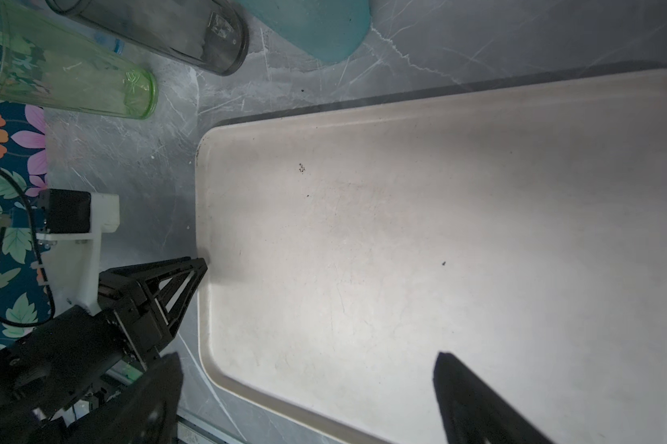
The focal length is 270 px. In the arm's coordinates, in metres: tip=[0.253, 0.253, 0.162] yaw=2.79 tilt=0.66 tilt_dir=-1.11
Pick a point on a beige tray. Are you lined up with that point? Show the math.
Beige tray: at (466, 225)
Where the gripper would land if it went straight down: (390, 271)
Gap right in the image ≈ 0.053 m
Gap up in the image ≈ 0.038 m
Image right, in the arm's axes = (cos(yaw), sin(yaw)) = (cos(2.79), sin(2.79)) = (-0.939, 0.344)
Image up, in the arm's axes = (-sin(yaw), cos(yaw)) = (-0.344, -0.939)
Move = gap right · image right + gap up · image up = 0.053 · (-0.939, 0.344) + 0.038 · (-0.344, -0.939) = (-0.063, -0.017) m
New position = tip + move = (0.253, 0.253) + (-0.063, -0.017) = (0.190, 0.236) m
Distance to move = √((-0.063)² + (-0.017)²) = 0.065 m
Lined up (within 0.02 m)? 0.065 ≥ 0.02, so no
